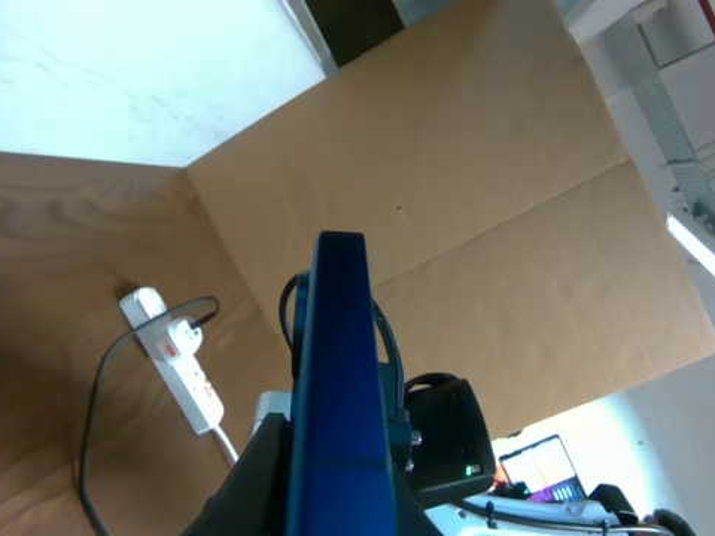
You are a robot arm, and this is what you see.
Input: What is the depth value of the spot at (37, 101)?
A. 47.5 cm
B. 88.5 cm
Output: A
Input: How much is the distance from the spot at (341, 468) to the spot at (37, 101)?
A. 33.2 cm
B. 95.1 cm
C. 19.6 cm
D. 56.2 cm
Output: D
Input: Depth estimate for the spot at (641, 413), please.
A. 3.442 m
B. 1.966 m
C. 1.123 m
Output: A
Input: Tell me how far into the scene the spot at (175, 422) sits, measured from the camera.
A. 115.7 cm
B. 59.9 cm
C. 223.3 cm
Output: B
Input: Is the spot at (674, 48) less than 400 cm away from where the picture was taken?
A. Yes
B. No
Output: A
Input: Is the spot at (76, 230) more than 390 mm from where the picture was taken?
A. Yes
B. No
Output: A
